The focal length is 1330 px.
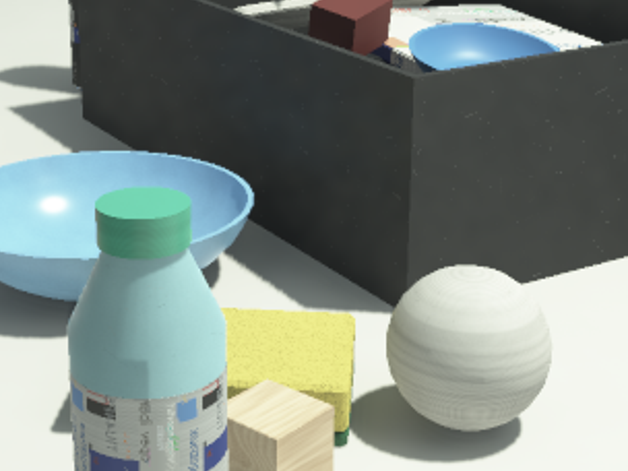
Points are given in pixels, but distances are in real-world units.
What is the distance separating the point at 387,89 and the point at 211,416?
10.17 inches

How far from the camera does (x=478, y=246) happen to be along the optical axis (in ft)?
2.218

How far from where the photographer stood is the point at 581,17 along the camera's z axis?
94.0 cm

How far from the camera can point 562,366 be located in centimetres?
61.5

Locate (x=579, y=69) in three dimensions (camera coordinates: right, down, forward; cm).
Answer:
(13.2, -8.3, 67.5)

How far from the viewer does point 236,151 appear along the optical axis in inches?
30.77

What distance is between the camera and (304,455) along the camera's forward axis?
1.641 ft

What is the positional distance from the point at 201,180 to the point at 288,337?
0.195 metres

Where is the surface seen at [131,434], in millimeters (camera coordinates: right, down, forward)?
(-57, 62, 414)

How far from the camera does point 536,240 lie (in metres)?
0.697

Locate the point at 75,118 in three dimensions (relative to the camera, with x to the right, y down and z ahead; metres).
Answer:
(-0.176, -0.086, 0.975)

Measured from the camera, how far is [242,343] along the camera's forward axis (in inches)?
22.41

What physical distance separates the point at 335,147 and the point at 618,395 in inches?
7.55

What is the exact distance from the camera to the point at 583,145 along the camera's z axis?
694mm

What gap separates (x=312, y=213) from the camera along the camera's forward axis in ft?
2.365
